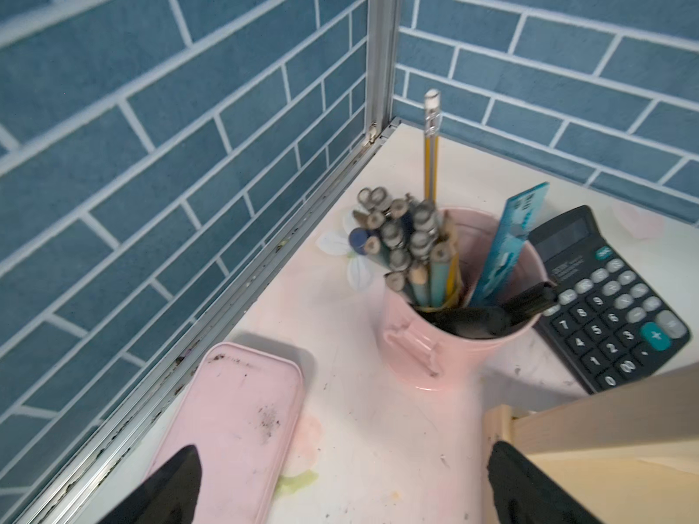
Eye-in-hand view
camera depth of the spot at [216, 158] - 292 millimetres
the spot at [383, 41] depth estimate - 373 millimetres
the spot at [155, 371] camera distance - 298 millimetres
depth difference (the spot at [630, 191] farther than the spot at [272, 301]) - 52 millimetres
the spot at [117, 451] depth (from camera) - 231 millimetres
